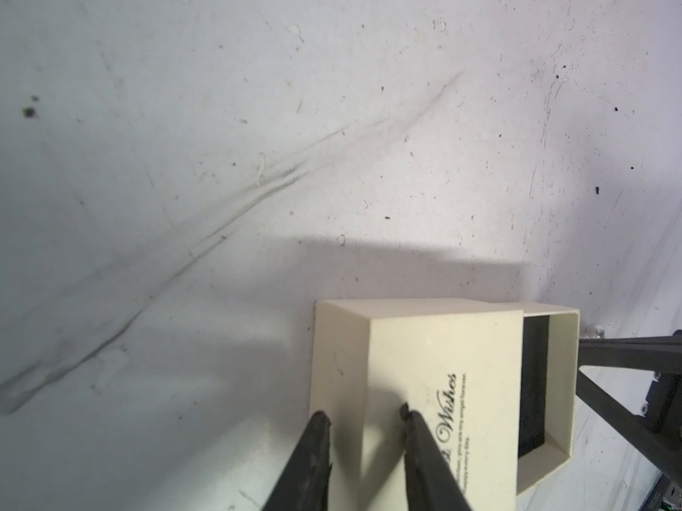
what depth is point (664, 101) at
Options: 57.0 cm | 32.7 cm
32.7 cm
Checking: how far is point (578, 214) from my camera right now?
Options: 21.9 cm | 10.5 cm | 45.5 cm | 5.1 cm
21.9 cm
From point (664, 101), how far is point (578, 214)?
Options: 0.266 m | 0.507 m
0.266 m
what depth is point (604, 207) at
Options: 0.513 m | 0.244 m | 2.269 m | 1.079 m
0.244 m
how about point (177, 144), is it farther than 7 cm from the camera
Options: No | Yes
Yes
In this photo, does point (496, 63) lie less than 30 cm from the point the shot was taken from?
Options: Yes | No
Yes
